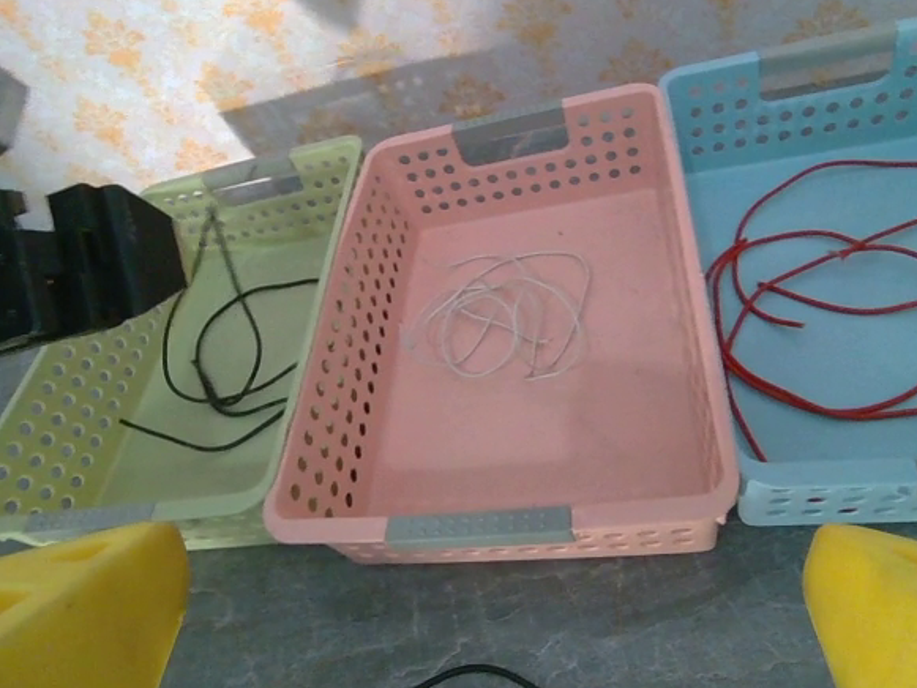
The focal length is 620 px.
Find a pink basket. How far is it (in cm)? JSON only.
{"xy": [417, 461], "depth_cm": 37.1}
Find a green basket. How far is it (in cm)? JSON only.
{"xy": [67, 472], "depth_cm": 40.3}
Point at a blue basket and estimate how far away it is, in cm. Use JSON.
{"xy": [758, 117], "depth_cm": 42.2}
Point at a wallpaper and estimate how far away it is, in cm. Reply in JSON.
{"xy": [171, 62], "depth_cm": 53.4}
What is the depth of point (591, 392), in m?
0.367
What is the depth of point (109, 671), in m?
0.076
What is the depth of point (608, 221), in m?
0.451
